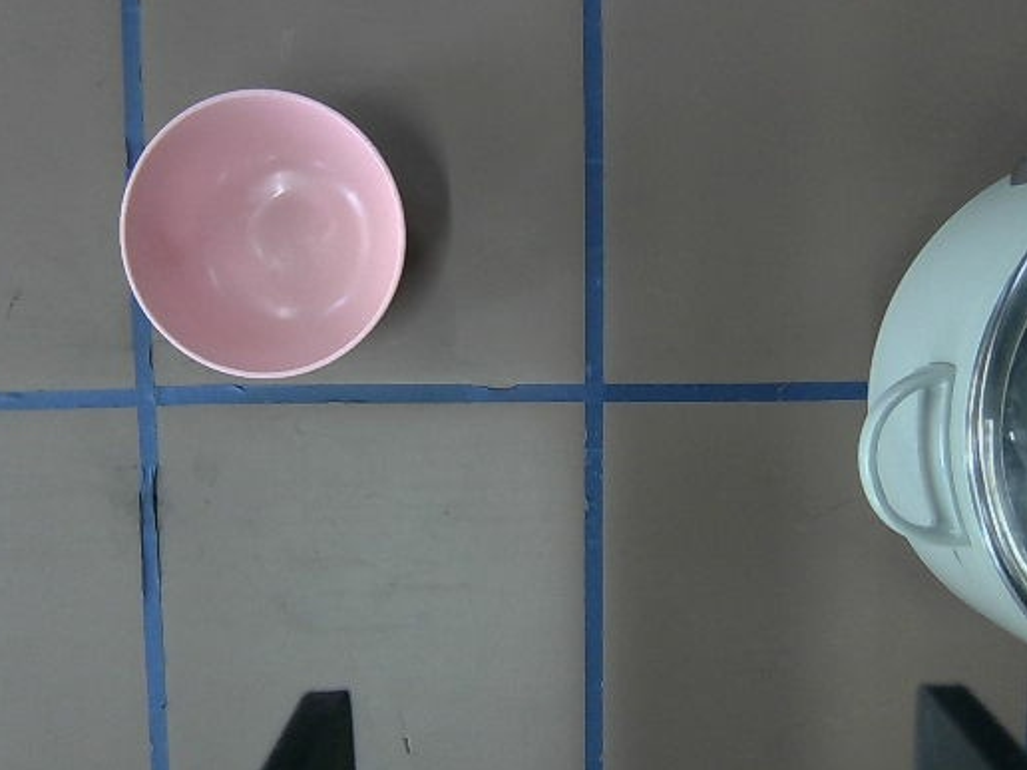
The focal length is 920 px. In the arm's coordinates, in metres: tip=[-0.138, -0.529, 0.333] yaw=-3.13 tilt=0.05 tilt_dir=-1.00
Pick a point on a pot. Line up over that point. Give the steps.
Pot: at (932, 359)
Spot straight below the gripper: (596, 446)
Offset right in the image ≈ 0.140 m
Offset up in the image ≈ 0.050 m
Image right, in the arm's axes = (cos(yaw), sin(yaw)) = (cos(-3.13), sin(-3.13)) = (-1.000, -0.012)
Image up, in the arm's axes = (-sin(yaw), cos(yaw)) = (0.012, -1.000)
Move = offset right · image right + offset up · image up = 0.140 · (-1.000, -0.012) + 0.050 · (0.012, -1.000) = (-0.139, -0.052) m
New position = tip + move = (-0.138, -0.529) + (-0.139, -0.052) = (-0.277, -0.581) m
Length of the move = √((-0.139)² + (-0.052)²) = 0.148 m
Lined up already (within 0.02 m)? 0.148 ≥ 0.02, so no
